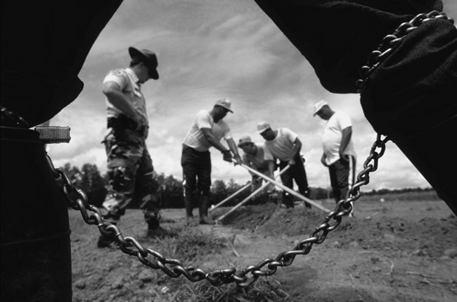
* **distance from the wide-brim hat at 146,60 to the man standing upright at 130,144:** 86 centimeters
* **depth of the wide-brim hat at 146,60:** 363 centimeters
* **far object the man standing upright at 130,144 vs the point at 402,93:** the man standing upright at 130,144
